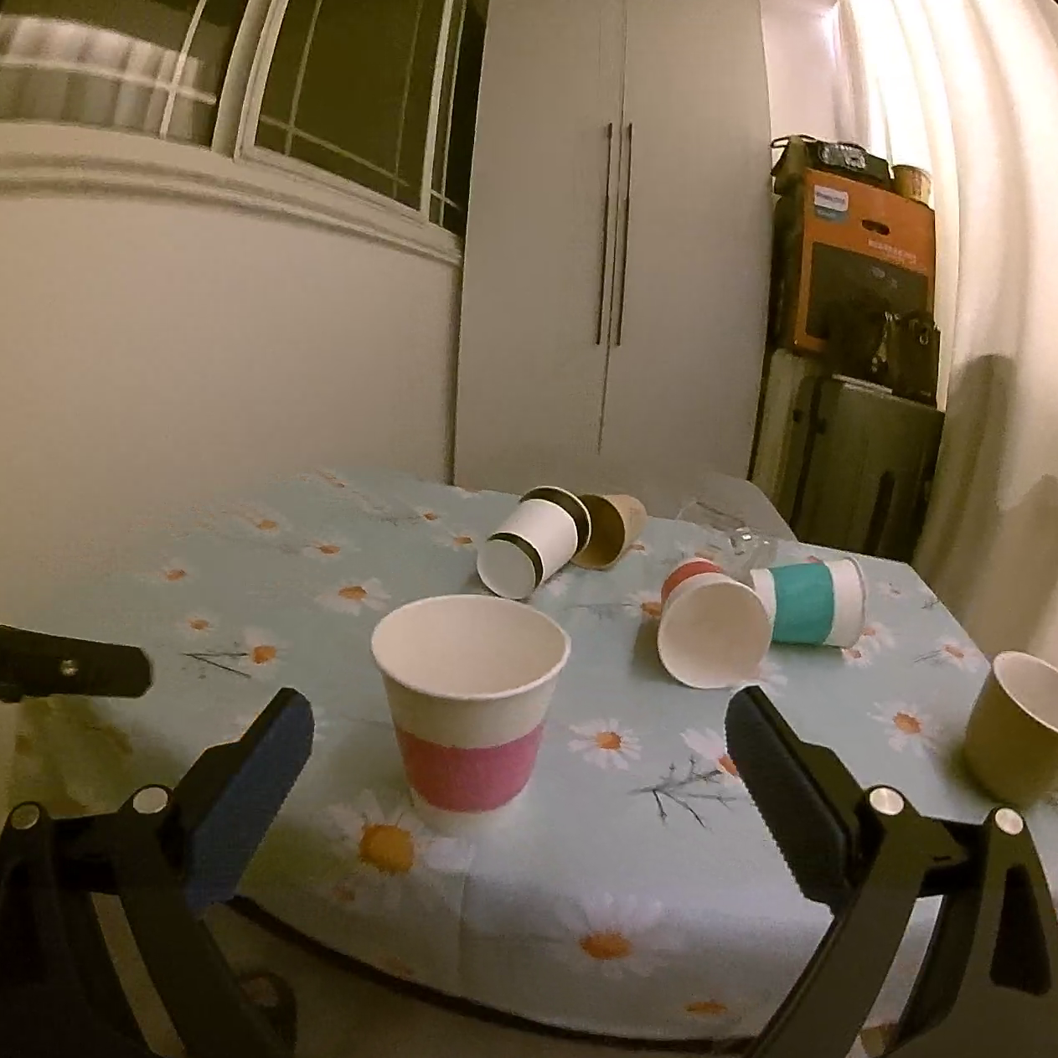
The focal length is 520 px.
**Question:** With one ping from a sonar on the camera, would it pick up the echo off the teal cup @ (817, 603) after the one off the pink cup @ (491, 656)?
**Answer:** yes

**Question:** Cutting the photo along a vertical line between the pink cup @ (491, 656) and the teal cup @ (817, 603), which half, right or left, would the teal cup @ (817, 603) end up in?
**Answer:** right

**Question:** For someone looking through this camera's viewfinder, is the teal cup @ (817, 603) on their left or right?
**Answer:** right

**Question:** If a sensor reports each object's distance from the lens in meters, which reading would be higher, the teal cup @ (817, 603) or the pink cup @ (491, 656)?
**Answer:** the teal cup

